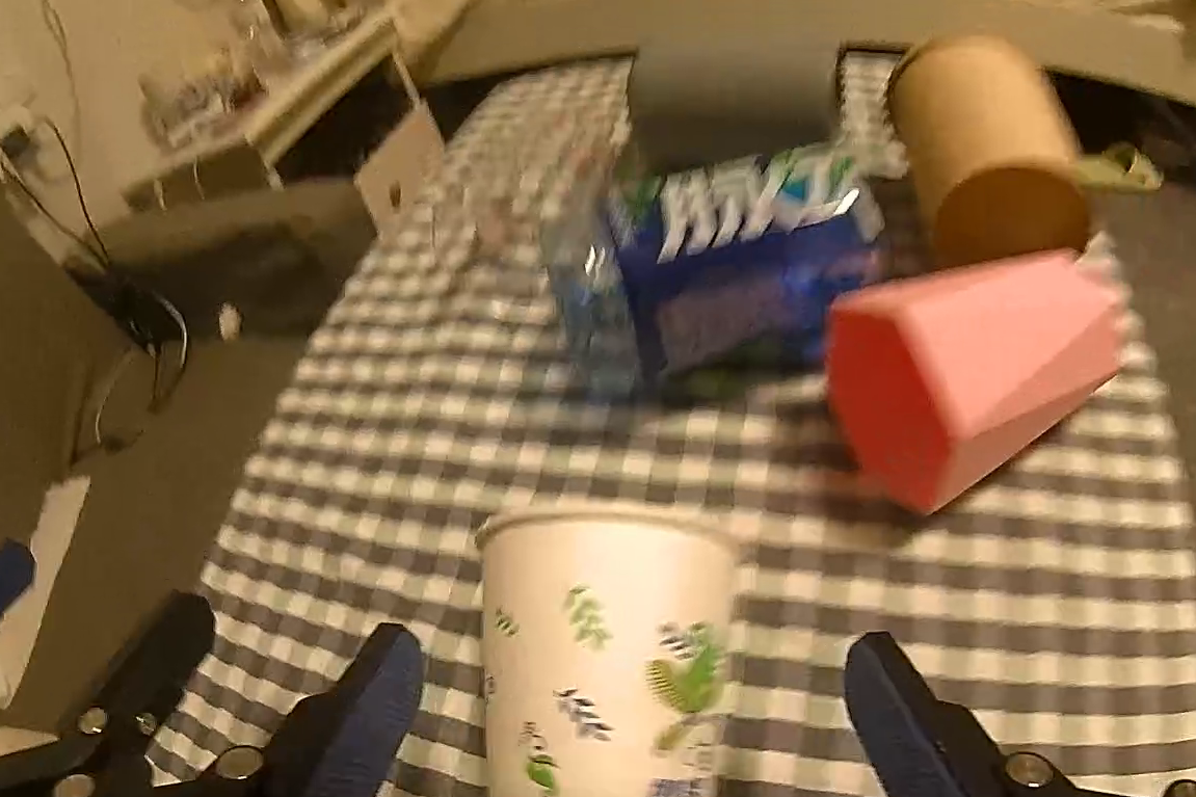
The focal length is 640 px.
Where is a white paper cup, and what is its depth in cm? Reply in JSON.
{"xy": [610, 602], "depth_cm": 13.7}
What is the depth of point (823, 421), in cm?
22.2
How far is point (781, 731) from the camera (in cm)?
17.1
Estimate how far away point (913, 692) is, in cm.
9.0
